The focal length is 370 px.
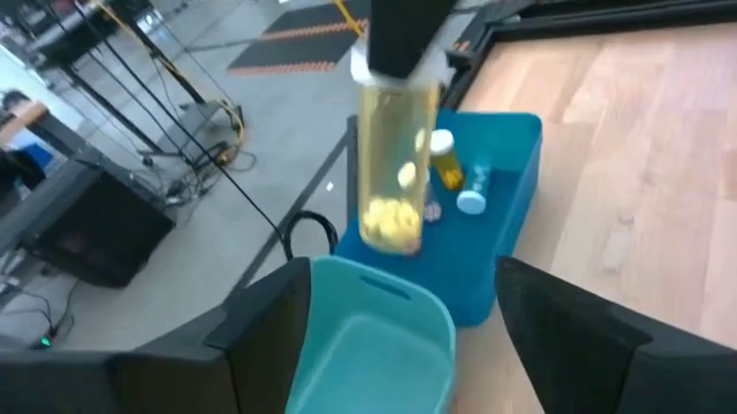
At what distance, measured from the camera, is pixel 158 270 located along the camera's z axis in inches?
77.59

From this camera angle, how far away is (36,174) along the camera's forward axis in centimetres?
216.6

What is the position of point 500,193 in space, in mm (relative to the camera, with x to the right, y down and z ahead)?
(125, -16, 362)

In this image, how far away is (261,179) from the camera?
2098 mm

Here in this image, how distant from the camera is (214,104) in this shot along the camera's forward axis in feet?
8.788

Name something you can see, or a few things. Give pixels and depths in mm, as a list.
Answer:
- rectangular dark blue plastic bin (496, 189): 366 mm

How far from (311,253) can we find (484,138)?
1.265 metres

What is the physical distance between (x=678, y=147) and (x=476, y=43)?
281 mm

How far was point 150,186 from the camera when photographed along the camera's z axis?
234.2 cm

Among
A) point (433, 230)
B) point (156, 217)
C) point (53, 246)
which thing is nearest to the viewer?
point (433, 230)

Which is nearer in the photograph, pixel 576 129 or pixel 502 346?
pixel 502 346

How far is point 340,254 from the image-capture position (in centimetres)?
31.5

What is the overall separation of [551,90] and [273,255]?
1457 mm

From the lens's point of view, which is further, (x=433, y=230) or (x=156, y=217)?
(x=156, y=217)

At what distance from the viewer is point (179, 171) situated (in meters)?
2.488

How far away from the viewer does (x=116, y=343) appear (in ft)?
5.746

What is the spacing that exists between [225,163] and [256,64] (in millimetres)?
1274

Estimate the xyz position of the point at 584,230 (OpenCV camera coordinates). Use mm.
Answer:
(176, 17, 306)
